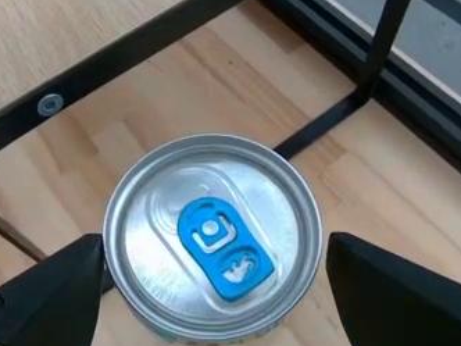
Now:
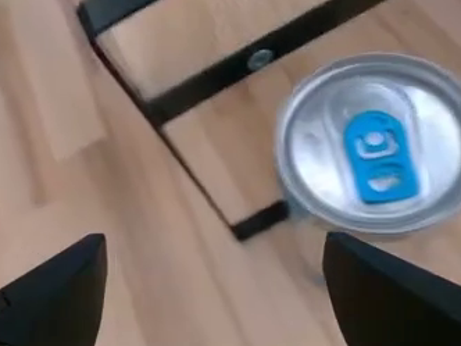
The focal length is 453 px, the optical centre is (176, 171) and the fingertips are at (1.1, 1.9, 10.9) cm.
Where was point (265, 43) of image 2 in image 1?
[52, 85]
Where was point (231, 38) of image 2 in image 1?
[13, 79]
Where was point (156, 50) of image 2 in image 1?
out of view
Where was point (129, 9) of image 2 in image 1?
out of view
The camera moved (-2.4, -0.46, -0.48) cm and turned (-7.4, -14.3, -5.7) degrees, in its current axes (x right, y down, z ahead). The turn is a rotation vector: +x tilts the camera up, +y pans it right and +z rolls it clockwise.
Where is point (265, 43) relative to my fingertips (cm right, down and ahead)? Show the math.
Match in image 1: (52, 85)
Lens distortion: small
With the camera's turn undone = (52, 85) rotated by (7.4, 14.3, 5.7) degrees = (178, 20)
Disparity in x = 178 - 265 = -87 px
Pixels from centre = 178 - 176 = 2 px
Depth = (focal length * move right - pixels from centre * move ahead) / disparity = (453 * (-2.4) - 2 * (-0.48)) / (-87) = (-1087.2 - (-0.96)) / (-87) = -1086.24 / (-87) = 12.5 cm
Right of the camera = (x - centre x) * depth / focal length = (265 - 176) * 12.5 / 453 = 2.5 cm
Down from the camera = (y - centre y) * depth / focal length = (43 - 171) * 12.5 / 453 = -3.5 cm
From the fingertips = (right, down, depth) - fingertips = (2.5, -3.5, 12.5) - (1.1, 1.9, 10.9) = (1.4, -5.4, 1.6) cm
If I closed now, would that point be between the fingertips? no
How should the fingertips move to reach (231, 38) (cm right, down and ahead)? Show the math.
Match in image 1: (13, 79)
Lens distortion: small
With the camera's turn undone = (13, 79) rotated by (7.4, 14.3, 5.7) degrees = (141, 13)
Disparity in x = 141 - 231 = -90 px
Pixels from centre = 141 - 176 = -35 px
Depth = (focal length * move right - pixels from centre * move ahead) / disparity = (453 * (-2.4) - (-35) * (-0.48)) / (-90) = (-1087.2 - 16.8) / (-90) = -1104 / (-90) = 12.3 cm
Right of the camera = (x - centre x) * depth / focal length = (231 - 176) * 12.3 / 453 = 1.5 cm
Down from the camera = (y - centre y) * depth / focal length = (38 - 171) * 12.3 / 453 = -3.6 cm
From the fingertips = (right, down, depth) - fingertips = (1.5, -3.6, 12.3) - (1.1, 1.9, 10.9) = (0.4, -5.5, 1.4) cm
If I closed now, would that point be between the fingertips? no
